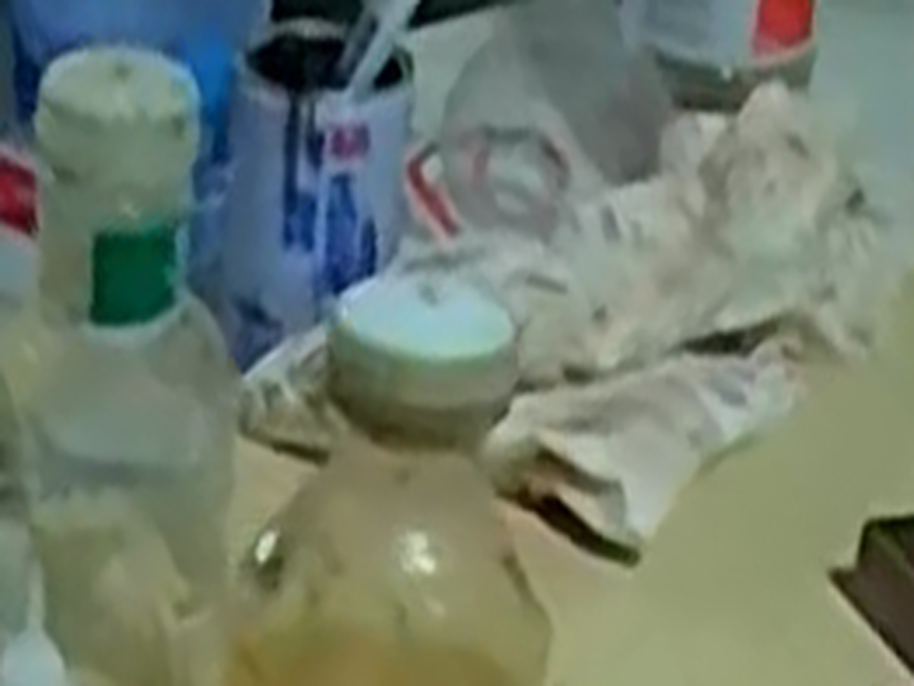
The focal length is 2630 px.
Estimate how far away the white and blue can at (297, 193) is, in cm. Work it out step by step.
Opposite edges: (309, 19), (249, 367)
True span ~ 12.9 cm
Apparent span = sqrt((309 - 249)**2 + (367 - 19)**2) = 353 px
Distance = focal length * true span / apparent span = 2630 * 12.9 / 353 = 96.1 cm
